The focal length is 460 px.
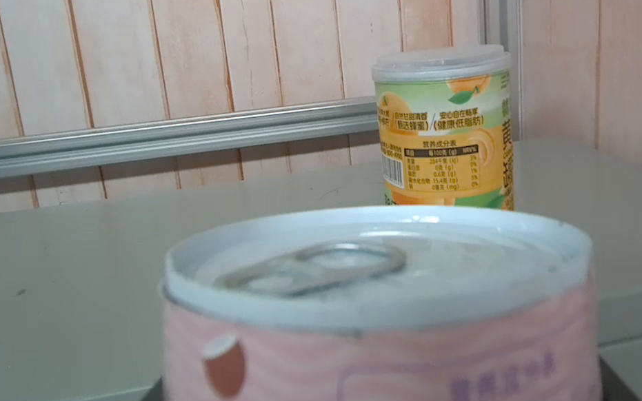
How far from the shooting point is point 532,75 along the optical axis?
428mm

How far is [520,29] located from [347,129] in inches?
7.96

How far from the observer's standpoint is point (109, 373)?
0.627ft

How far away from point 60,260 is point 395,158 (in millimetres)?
194

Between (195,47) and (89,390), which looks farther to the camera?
(195,47)

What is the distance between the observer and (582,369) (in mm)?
61

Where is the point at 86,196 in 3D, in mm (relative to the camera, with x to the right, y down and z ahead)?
(-239, -10, 524)

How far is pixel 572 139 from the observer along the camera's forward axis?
14.20 inches

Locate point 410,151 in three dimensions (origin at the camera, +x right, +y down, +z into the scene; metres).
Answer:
(0.046, -0.024, 0.231)

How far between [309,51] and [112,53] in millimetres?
196

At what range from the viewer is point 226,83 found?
1.602ft

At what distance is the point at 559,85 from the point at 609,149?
0.08 metres

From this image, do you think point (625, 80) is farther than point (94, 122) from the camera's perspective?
No

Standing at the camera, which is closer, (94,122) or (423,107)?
(423,107)

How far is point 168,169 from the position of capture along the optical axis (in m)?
0.52

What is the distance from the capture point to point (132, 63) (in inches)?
18.96

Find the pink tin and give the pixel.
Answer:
[380,385]

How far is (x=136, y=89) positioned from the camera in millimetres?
490
